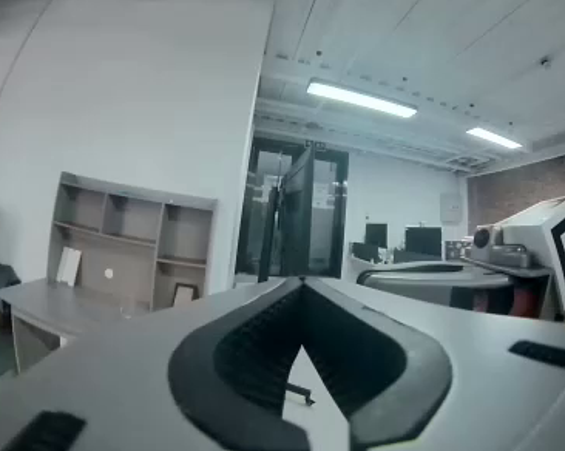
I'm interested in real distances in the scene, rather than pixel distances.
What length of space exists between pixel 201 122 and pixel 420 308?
1.417 m

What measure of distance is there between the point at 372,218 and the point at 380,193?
1.569ft

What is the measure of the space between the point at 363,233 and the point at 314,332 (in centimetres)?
409.8

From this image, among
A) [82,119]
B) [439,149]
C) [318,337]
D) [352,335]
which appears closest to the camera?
[352,335]

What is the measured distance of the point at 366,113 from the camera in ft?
9.375

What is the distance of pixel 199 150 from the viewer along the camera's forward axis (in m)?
1.246

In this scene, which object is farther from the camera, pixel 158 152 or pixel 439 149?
pixel 439 149

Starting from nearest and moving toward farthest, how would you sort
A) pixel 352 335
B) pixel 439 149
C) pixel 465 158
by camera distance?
1. pixel 352 335
2. pixel 439 149
3. pixel 465 158

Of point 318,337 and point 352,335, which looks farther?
point 318,337

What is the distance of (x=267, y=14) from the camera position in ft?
4.146

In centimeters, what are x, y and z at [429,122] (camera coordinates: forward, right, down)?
(278.1, 217.6, -139.7)

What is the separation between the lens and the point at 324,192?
13.332 feet

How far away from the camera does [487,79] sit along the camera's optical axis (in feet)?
5.446

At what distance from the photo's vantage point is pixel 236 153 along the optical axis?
1282mm

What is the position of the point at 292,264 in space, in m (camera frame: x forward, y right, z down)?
(1.411, 0.058, 0.234)

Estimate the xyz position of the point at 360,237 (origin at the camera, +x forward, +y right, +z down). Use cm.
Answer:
(395.6, 132.9, 23.4)

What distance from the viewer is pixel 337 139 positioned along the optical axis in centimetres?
364.2

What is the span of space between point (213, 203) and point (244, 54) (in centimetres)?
101.1

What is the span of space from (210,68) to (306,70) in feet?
4.210

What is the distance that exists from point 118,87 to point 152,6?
72.8 centimetres

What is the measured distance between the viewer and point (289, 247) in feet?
4.979

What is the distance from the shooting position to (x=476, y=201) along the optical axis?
3951 mm

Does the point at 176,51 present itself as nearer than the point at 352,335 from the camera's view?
No
